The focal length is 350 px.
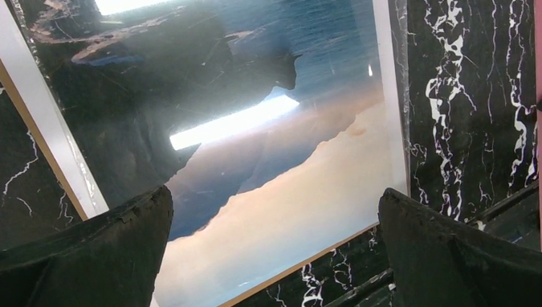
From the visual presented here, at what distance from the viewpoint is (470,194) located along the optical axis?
0.45 meters

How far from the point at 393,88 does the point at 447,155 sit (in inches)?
5.11

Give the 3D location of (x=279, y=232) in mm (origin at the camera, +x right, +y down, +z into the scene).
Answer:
(9, 77, 338)

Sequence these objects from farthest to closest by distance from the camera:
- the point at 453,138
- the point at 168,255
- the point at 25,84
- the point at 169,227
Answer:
1. the point at 453,138
2. the point at 168,255
3. the point at 25,84
4. the point at 169,227

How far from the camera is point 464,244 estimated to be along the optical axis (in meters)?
0.08

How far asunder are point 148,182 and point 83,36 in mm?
112

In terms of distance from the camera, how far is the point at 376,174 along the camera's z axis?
0.37 m

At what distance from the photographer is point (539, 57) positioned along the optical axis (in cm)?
18.0

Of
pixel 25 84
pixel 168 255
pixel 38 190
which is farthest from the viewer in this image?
pixel 168 255

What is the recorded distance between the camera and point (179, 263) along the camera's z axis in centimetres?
30.5

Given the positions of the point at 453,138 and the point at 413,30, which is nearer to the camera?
the point at 413,30

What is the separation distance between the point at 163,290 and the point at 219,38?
0.716 feet

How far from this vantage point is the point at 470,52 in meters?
0.38

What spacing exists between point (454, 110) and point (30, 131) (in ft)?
1.33

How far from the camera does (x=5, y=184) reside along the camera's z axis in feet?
0.78

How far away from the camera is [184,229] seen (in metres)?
0.30

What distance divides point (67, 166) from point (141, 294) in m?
0.17

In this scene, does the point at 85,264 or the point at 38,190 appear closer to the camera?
the point at 85,264

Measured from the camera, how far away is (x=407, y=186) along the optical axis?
38.9 cm

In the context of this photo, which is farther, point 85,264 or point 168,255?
point 168,255

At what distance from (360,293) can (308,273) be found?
0.299 feet

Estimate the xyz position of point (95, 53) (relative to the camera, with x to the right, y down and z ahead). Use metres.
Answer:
(-0.118, -0.067, 0.233)

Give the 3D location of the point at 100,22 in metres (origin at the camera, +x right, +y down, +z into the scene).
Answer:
(-0.112, -0.086, 0.229)
